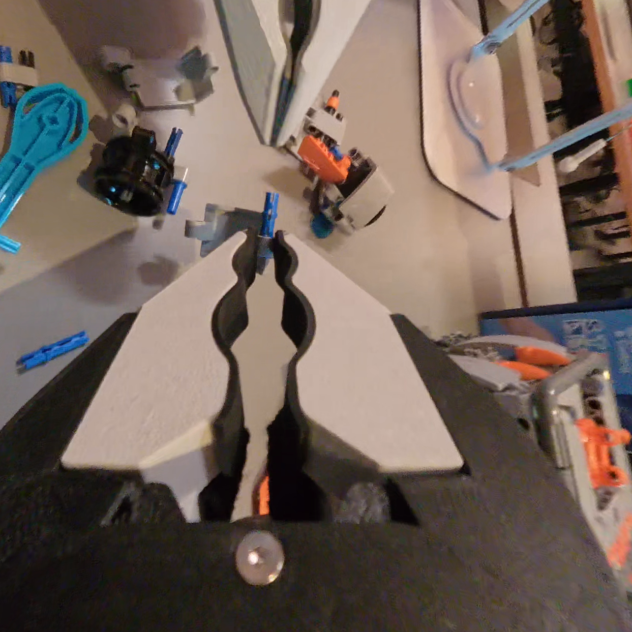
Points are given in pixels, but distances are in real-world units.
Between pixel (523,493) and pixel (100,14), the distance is 23.8 cm.
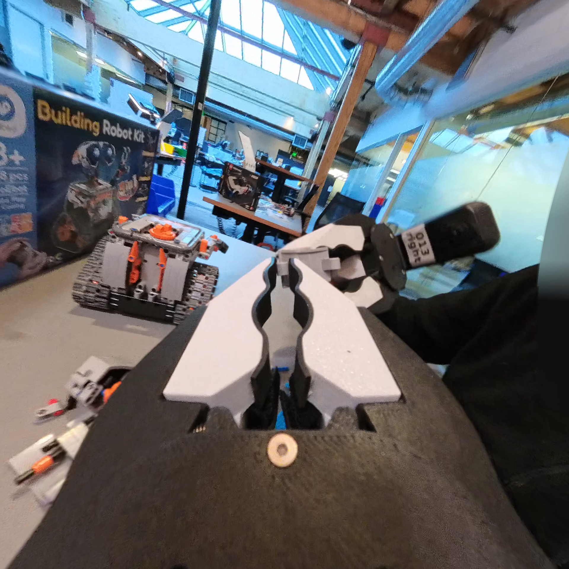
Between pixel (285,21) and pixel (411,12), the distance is 249.3 cm.
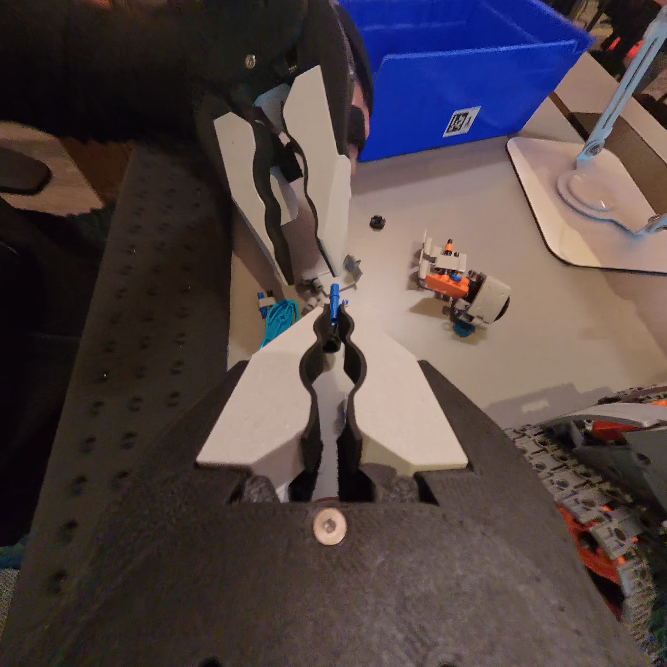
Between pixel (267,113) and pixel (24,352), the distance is 25.5 cm.
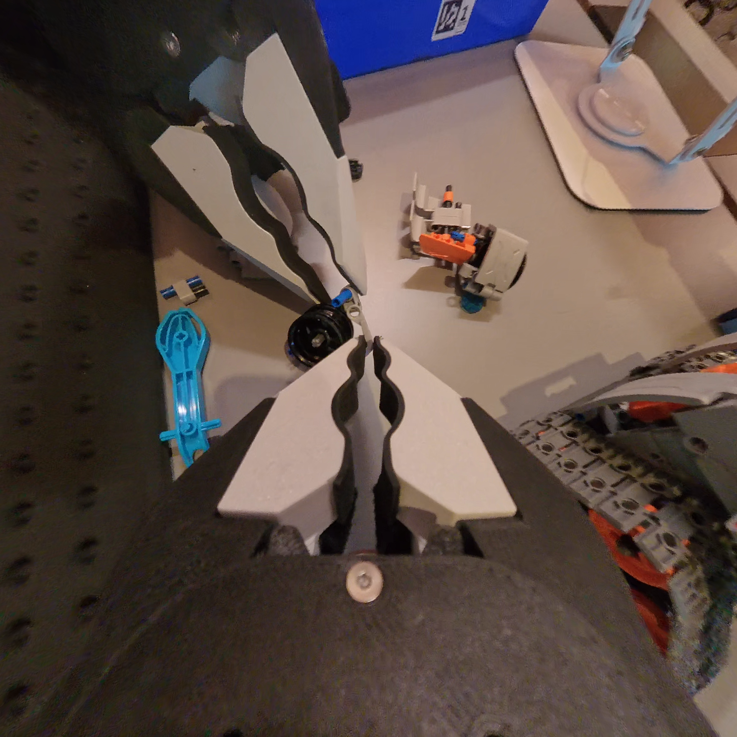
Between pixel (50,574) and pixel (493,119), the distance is 43.4 cm.
